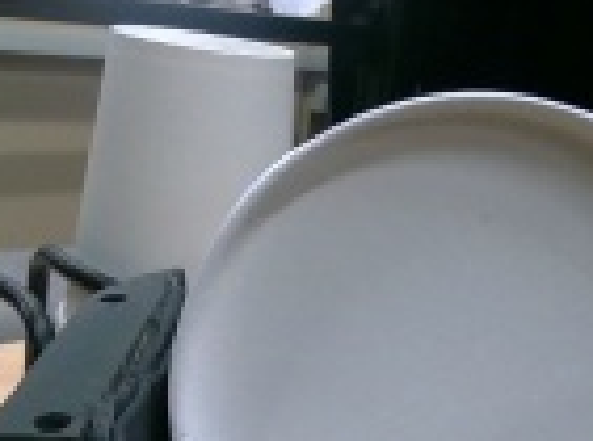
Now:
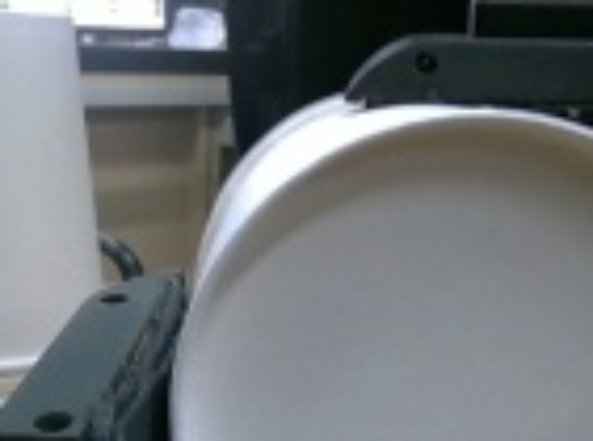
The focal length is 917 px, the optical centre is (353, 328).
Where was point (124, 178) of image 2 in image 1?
hidden
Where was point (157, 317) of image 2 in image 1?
on the gripper
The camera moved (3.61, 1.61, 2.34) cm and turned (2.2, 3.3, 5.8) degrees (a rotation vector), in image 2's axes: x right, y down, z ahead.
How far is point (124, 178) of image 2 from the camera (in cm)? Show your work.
Match in image 1: hidden, so can't triangulate
Depth ~ 182.6 cm
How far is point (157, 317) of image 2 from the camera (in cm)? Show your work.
Match in image 1: it moves with the camera, so can't triangulate
Depth ~ 9.8 cm
